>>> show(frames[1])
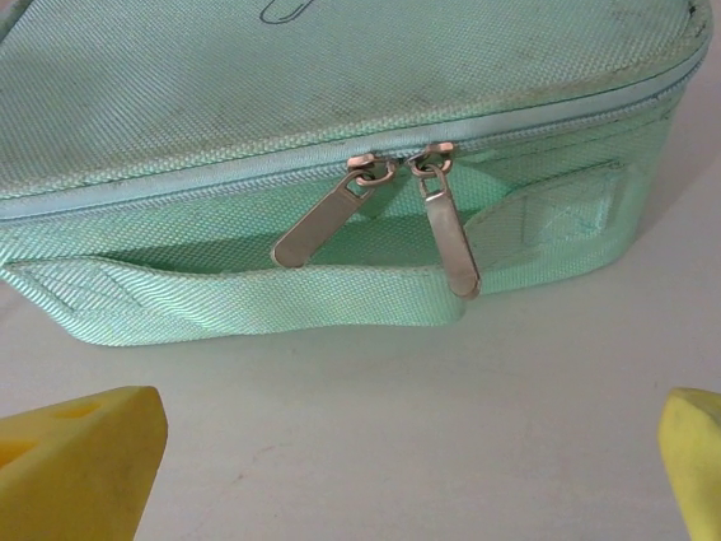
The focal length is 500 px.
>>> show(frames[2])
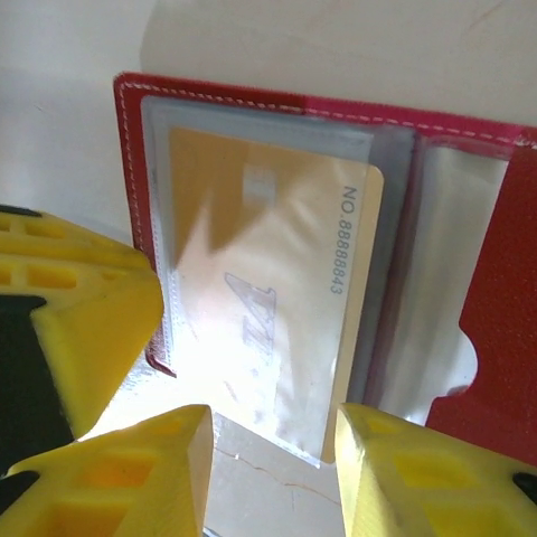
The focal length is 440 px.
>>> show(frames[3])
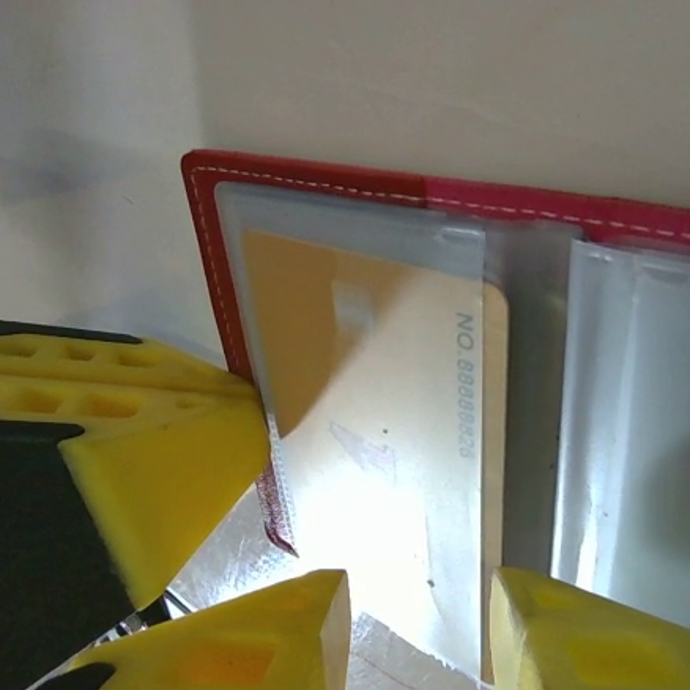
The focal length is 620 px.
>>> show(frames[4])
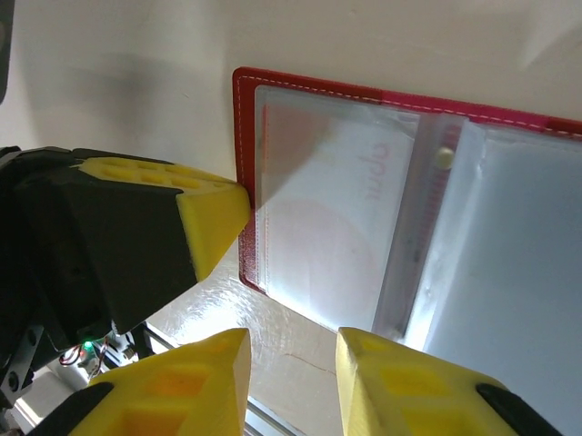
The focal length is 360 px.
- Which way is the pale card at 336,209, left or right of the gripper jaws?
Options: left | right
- right
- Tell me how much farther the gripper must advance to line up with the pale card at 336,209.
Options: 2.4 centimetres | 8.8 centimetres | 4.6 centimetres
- 4.6 centimetres
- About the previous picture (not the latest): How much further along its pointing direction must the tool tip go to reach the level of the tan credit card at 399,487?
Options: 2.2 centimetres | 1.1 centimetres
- 2.2 centimetres
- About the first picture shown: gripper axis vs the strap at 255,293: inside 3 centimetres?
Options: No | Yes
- No
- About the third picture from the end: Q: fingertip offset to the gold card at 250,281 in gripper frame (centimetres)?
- Left by 0.6 centimetres, up by 1.8 centimetres and forward by 3.1 centimetres.
